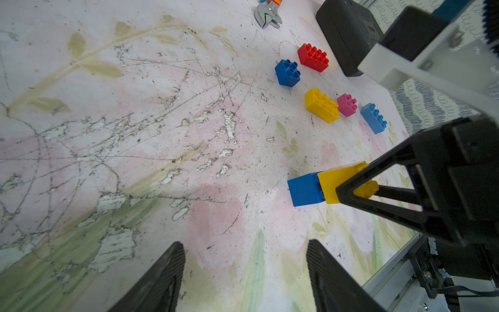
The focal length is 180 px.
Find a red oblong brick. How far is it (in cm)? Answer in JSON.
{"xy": [313, 57], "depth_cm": 34.3}
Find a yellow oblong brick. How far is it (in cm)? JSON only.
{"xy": [321, 105], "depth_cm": 29.9}
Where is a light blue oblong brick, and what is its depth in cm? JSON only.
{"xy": [374, 118], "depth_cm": 40.5}
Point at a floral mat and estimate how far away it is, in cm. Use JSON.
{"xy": [135, 135], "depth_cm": 15.5}
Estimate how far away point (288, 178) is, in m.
0.232
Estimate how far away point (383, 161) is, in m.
0.135
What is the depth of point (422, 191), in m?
0.119
